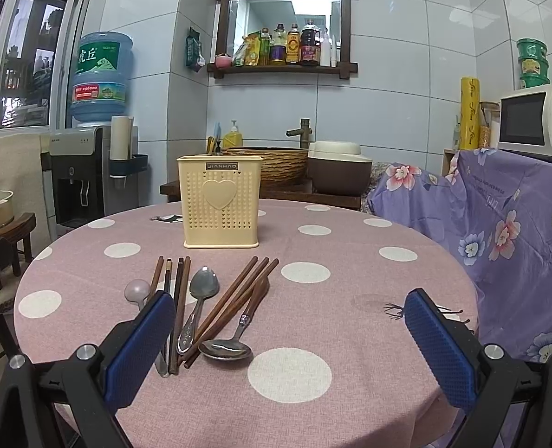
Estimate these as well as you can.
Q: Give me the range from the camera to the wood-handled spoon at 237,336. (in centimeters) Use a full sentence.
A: The distance from the camera to the wood-handled spoon at 237,336 comes out to 26.7 cm.
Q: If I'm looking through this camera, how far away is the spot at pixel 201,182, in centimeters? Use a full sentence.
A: By my estimate, the spot at pixel 201,182 is 45.2 cm from the camera.
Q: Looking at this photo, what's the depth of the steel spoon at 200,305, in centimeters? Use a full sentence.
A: Seen from the camera, the steel spoon at 200,305 lies at a depth of 31.5 cm.
